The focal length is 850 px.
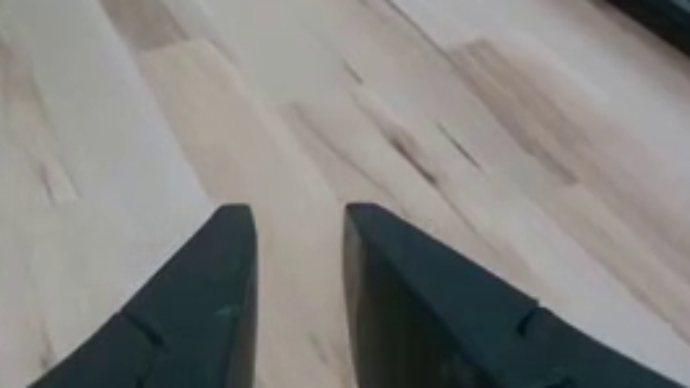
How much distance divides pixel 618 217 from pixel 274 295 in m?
0.129

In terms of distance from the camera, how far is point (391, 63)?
1.251 feet

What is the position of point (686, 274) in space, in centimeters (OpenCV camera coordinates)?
(11.3, 2.6, 31.0)

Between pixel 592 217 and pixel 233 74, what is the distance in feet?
0.513

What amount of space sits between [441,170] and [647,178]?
0.077 m

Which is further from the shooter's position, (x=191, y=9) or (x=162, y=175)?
(x=191, y=9)

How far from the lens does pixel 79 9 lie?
0.397 meters

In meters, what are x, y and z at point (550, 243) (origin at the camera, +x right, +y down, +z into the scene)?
(0.070, 0.016, 0.314)

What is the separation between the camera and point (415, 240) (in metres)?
0.095

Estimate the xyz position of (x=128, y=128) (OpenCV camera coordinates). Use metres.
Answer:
(-0.089, -0.026, 0.340)

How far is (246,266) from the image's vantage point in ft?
0.285

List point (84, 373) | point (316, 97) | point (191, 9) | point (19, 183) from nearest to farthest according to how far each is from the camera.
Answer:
point (84, 373), point (19, 183), point (316, 97), point (191, 9)

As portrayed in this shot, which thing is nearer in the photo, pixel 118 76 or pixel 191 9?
pixel 118 76

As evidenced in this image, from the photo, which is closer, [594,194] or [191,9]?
[594,194]

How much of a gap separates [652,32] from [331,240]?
20.1 cm

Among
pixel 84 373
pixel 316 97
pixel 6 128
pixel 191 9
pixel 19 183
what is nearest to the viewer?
pixel 84 373

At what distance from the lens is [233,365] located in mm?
68

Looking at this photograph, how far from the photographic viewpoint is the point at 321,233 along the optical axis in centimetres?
30.9

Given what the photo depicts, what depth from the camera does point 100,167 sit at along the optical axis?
0.324 m

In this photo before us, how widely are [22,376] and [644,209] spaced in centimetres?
22.5

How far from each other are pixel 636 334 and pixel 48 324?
0.188 meters

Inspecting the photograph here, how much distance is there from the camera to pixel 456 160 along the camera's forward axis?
0.340m

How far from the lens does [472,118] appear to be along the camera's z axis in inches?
14.13
